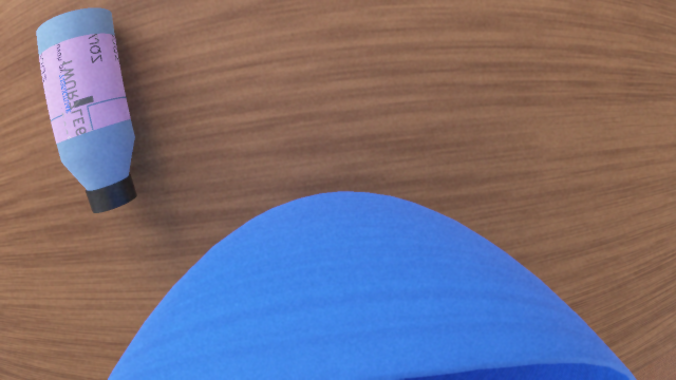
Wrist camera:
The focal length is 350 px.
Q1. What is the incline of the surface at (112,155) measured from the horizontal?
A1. 60 deg

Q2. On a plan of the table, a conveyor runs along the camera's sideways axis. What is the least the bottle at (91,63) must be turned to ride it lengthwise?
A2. 81 deg

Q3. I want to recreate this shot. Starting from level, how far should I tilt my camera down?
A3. 71 deg

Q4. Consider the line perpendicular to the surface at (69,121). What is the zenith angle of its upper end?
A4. 7 deg

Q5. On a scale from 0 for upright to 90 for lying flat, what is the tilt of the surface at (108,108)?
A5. 25 deg

